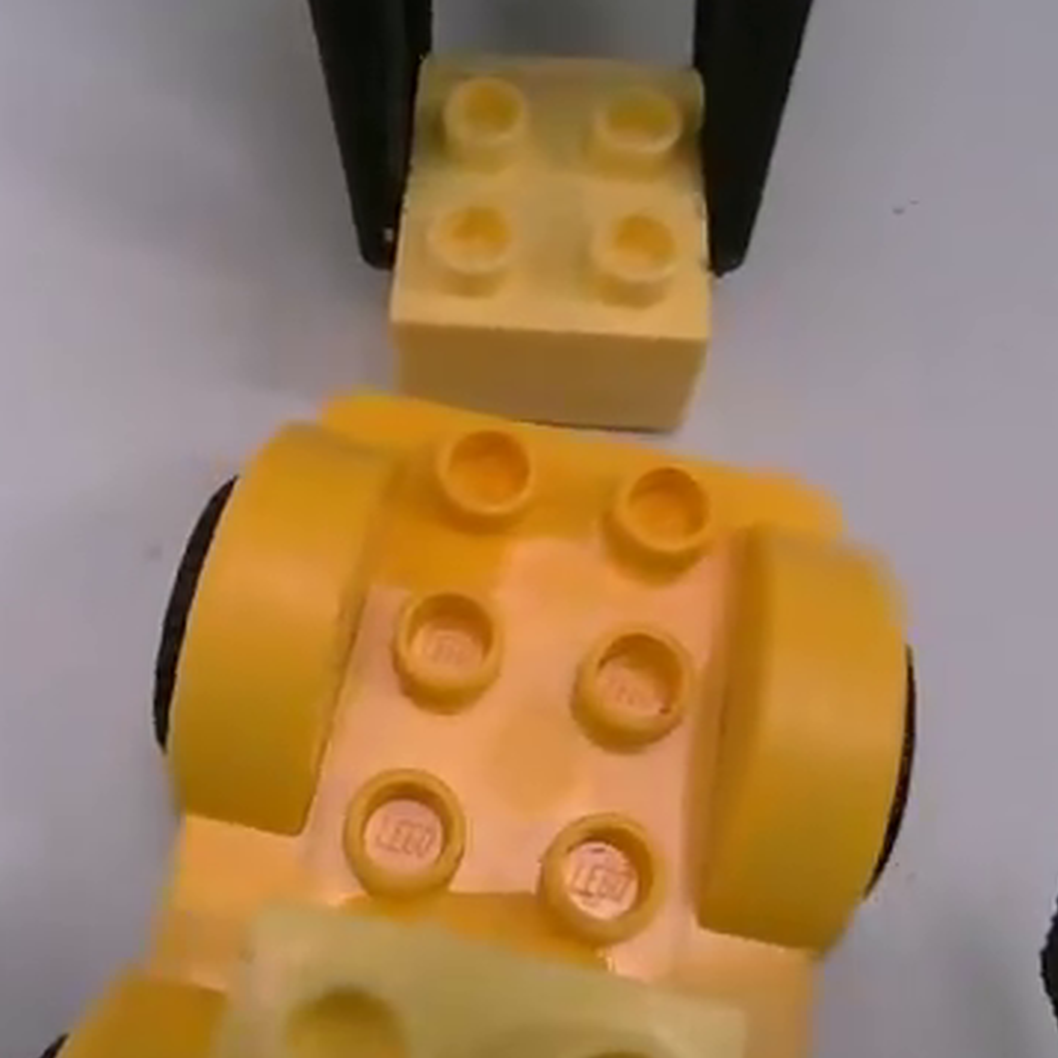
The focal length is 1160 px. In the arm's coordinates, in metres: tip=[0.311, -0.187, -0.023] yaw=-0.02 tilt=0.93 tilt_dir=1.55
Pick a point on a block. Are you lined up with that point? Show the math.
Block: pixel (551, 279)
Going straight down, the gripper lands at: (501, 914)
Error right in the picture ≈ 0.005 m
Error up in the picture ≈ 0.058 m
Picture right, in the arm's axes = (cos(yaw), sin(yaw)) = (cos(-0.02), sin(-0.02)) = (1.000, -0.020)
Picture up, in the arm's axes = (-sin(yaw), cos(yaw)) = (0.020, 1.000)
Move = error right × picture right + error up × picture up = 0.005 × (1.000, -0.020) + 0.058 × (0.020, 1.000) = (0.006, 0.058) m
Goal = tip + move = (0.311, -0.187) + (0.006, 0.058) = (0.317, -0.129) m
Distance to move = √(0.006² + 0.058²) = 0.058 m
Lined up (within 0.02 m)? 0.058 ≥ 0.02, so no
